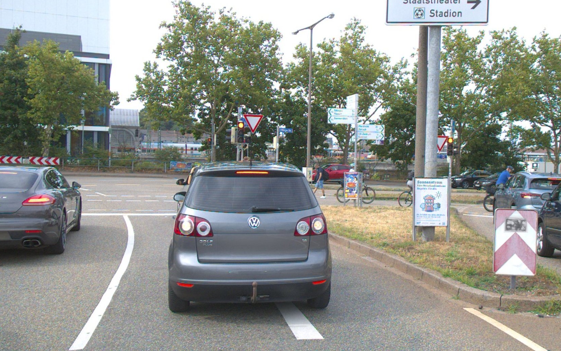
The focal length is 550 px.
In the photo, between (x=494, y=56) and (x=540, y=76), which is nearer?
(x=494, y=56)

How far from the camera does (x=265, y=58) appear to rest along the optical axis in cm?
4171

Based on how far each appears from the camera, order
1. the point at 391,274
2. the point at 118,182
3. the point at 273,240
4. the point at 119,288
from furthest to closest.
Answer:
the point at 118,182 > the point at 391,274 > the point at 119,288 > the point at 273,240

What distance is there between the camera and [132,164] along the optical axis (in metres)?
43.5

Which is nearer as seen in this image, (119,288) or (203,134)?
(119,288)

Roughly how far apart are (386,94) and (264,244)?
138 ft

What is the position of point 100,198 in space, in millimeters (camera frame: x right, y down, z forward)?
(-7117, 855, 21894)

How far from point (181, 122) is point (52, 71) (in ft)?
33.7

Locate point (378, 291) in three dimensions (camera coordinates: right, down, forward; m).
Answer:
(1.20, 1.36, 6.71)

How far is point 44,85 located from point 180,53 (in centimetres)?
991

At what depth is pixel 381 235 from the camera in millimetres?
10788

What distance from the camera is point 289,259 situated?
541cm

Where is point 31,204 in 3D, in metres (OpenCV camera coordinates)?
(-3.77, 0.41, 8.41)

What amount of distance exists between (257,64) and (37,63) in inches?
646

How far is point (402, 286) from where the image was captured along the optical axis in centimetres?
704

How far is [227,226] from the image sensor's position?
5321 millimetres

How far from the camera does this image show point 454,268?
290 inches

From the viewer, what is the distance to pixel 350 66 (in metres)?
43.4

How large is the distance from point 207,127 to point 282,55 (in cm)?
970

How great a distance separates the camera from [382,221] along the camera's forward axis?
45.5 ft

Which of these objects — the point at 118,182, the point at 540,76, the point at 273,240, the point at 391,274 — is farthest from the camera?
the point at 540,76

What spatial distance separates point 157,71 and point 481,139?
3075cm

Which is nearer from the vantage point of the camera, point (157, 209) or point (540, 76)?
point (157, 209)
